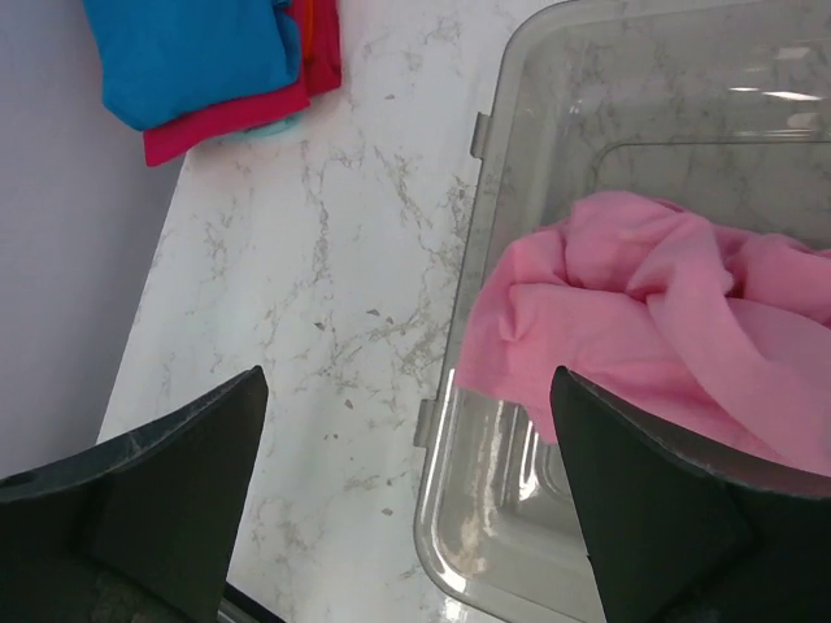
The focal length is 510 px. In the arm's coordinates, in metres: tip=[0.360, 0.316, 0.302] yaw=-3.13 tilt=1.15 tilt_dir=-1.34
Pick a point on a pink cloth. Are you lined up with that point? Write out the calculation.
Pink cloth: at (699, 318)
Where the gripper would land if it went straight down: (567, 413)
Error right in the image ≈ 0.092 m
Error up in the image ≈ 0.044 m
Image right, in the arm's axes = (cos(yaw), sin(yaw)) = (cos(-3.13), sin(-3.13)) = (-1.000, -0.012)
Image up, in the arm's axes = (-sin(yaw), cos(yaw)) = (0.012, -1.000)
Move = error right × image right + error up × image up = 0.092 × (-1.000, -0.012) + 0.044 × (0.012, -1.000) = (-0.091, -0.045) m
Target = tip + move = (0.360, 0.316) + (-0.091, -0.045) = (0.269, 0.271) m
Length of the move = √((-0.091)² + (-0.045)²) = 0.102 m
Lined up (within 0.02 m)? 0.102 ≥ 0.02, so no
